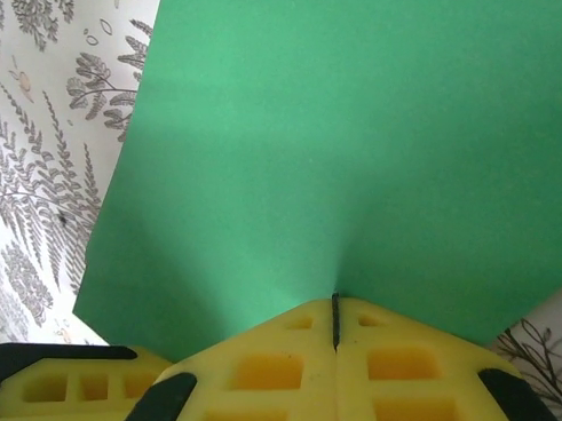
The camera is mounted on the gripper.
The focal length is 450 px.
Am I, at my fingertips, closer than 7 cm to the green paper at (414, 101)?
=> Yes.
